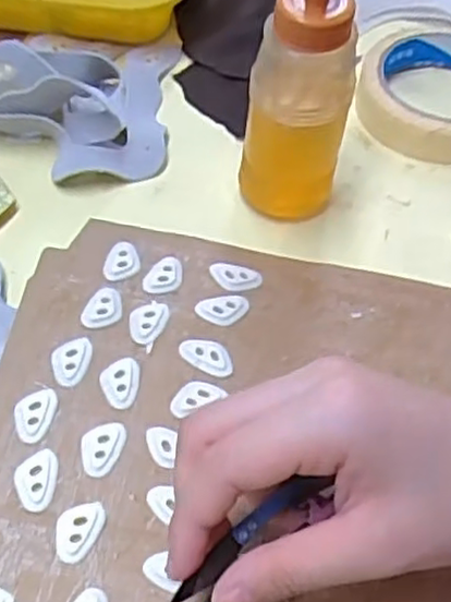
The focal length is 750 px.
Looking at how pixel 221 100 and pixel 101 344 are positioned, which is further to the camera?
pixel 221 100

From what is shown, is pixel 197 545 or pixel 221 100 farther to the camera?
pixel 221 100

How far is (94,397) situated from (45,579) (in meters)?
0.081

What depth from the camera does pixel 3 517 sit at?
0.909ft

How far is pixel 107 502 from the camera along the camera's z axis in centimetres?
28.9

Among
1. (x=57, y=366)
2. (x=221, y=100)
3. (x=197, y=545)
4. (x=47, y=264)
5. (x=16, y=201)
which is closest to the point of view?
(x=197, y=545)

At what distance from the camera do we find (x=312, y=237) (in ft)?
1.360

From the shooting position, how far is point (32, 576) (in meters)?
0.264

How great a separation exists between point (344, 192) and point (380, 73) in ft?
0.272

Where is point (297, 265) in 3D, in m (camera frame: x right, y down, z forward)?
(0.036, -0.017, 0.389)

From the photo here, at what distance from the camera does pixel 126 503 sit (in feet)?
0.952

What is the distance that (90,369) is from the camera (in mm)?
324

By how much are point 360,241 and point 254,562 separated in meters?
0.221

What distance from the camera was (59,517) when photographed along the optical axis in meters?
0.281

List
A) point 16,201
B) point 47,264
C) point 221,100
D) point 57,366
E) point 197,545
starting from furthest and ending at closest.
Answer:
point 221,100, point 16,201, point 47,264, point 57,366, point 197,545

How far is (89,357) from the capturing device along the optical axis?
327 millimetres

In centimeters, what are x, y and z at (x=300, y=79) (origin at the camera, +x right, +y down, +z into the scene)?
(3.2, -9.8, 35.4)

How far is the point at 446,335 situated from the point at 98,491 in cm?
18.7

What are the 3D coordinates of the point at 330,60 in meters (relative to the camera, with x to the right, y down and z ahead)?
(0.045, -0.105, 0.351)

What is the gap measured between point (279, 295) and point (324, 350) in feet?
0.119

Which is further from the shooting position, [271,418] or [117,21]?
[117,21]

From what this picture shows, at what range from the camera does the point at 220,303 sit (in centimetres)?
35.9

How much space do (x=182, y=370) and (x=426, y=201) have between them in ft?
0.618
